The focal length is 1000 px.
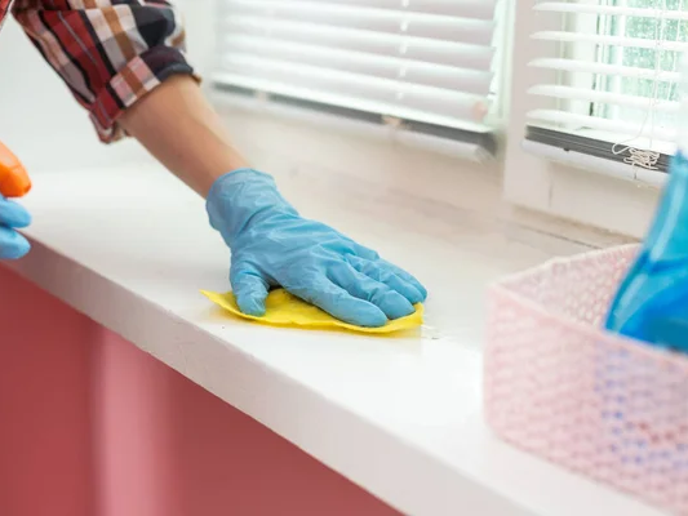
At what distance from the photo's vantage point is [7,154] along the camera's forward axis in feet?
2.87

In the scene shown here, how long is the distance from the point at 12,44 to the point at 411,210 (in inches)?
21.6

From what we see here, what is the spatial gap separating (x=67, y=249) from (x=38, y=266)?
0.06 meters

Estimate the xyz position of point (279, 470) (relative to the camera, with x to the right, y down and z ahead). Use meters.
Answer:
(-0.06, 0.20, 0.96)

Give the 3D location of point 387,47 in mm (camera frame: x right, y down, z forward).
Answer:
(48, -229, 1084)

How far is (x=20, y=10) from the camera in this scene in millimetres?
1061

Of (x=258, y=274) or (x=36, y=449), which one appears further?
(x=36, y=449)

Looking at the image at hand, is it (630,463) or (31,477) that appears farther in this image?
(31,477)

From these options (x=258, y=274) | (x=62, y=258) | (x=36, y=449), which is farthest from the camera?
(x=36, y=449)

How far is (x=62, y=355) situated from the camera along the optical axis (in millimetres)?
1194

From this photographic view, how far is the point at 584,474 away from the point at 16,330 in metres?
0.83

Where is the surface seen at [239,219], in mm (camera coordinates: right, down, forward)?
(-92, -34, 881)

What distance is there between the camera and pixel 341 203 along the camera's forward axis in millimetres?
1179

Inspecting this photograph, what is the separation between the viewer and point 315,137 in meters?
1.23

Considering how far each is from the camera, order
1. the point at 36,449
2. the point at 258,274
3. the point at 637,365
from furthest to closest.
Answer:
the point at 36,449, the point at 258,274, the point at 637,365

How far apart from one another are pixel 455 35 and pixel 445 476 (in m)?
0.58

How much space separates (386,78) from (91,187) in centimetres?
40

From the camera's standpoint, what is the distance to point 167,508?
1.09 m

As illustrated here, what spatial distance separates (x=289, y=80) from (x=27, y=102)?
33cm

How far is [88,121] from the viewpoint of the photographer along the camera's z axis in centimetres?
132

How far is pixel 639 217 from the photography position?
0.85 metres

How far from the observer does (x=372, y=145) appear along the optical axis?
1137 millimetres
